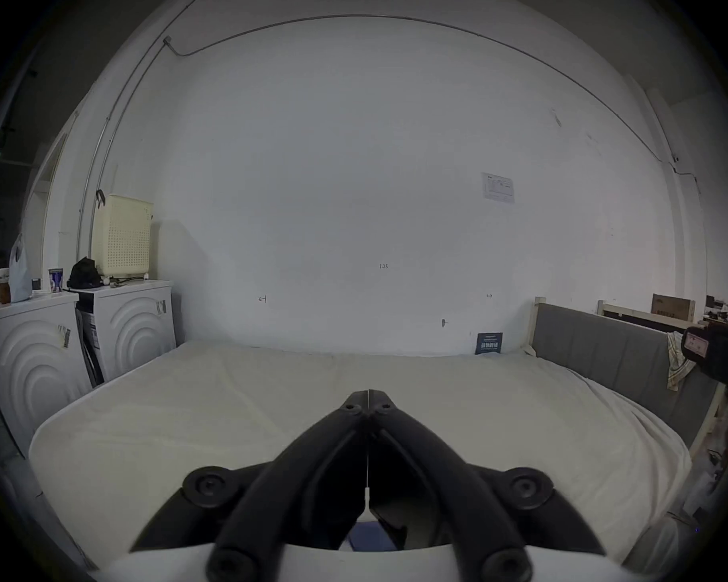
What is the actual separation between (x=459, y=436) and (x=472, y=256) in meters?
0.93

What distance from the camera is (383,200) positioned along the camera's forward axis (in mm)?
1116

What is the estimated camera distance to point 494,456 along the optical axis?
0.40 metres

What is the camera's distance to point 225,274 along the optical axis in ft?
3.77

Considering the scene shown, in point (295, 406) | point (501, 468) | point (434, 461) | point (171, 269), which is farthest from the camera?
point (171, 269)

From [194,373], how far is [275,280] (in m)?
0.62

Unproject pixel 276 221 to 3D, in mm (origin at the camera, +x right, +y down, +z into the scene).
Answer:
(-469, -371, 1125)

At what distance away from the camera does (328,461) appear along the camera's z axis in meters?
0.06

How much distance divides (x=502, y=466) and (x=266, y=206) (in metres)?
1.45

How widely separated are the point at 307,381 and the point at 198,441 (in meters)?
0.46

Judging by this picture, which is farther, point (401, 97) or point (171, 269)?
point (171, 269)

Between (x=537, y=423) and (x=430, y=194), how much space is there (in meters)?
1.13

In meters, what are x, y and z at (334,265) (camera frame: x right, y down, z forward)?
(-0.150, -0.131, 1.145)

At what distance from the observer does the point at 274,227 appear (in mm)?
1128

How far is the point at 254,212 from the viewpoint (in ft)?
3.67

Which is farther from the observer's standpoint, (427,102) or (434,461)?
(427,102)

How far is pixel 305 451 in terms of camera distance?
6.2cm

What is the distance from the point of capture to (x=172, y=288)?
1.16 meters

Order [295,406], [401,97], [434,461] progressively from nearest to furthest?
[434,461]
[295,406]
[401,97]

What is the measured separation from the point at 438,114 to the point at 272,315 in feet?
5.03

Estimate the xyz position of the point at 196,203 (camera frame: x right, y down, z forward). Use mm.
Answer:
(-1052, -552, 1109)

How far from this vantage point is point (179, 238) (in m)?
1.13

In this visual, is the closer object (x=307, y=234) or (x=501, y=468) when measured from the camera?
(x=501, y=468)
